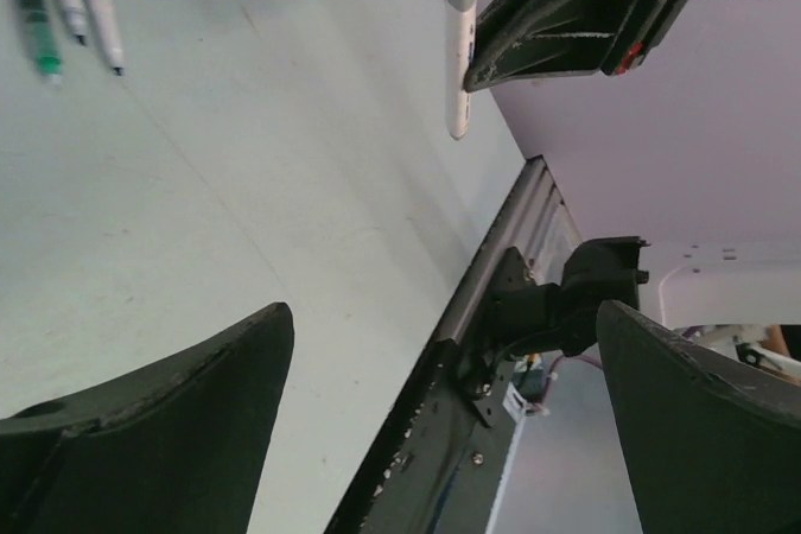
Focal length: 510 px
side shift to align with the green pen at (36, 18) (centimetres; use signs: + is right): -18
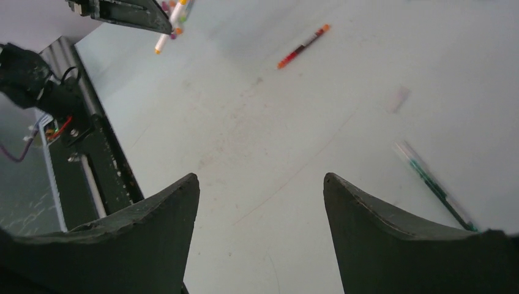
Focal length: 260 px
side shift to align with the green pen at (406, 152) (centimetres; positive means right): 18
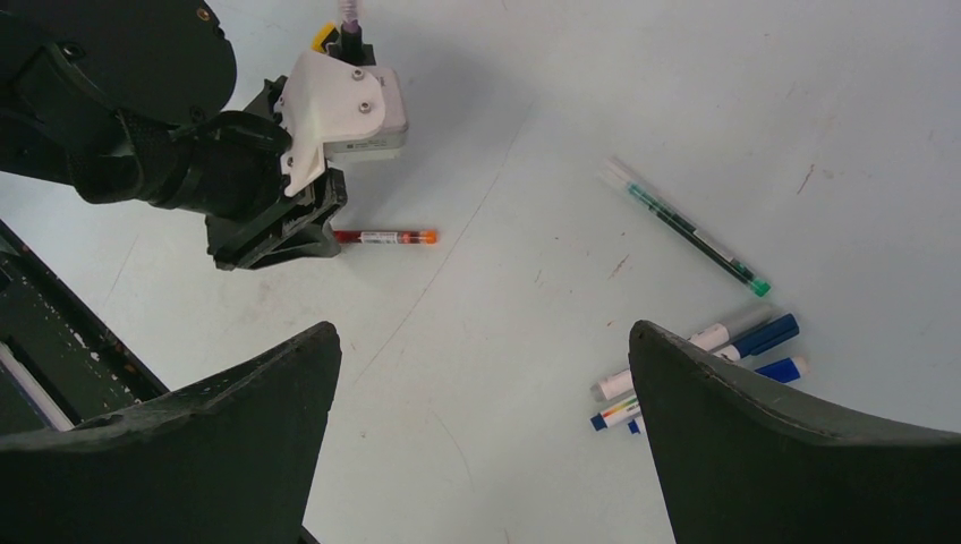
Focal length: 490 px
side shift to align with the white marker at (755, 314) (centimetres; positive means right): 17
